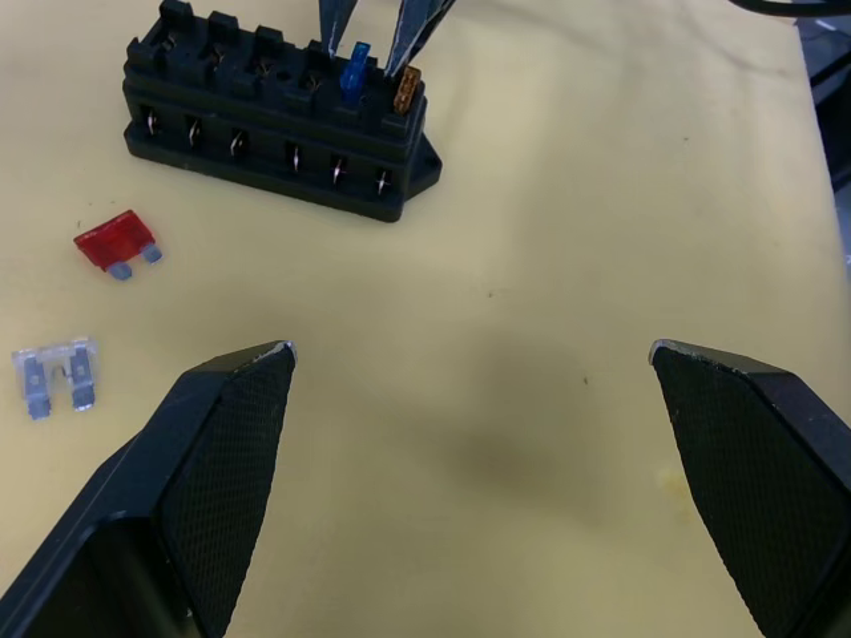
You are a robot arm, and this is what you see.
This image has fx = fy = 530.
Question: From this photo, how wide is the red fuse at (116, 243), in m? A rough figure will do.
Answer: 0.02

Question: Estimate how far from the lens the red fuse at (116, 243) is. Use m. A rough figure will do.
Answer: 0.16

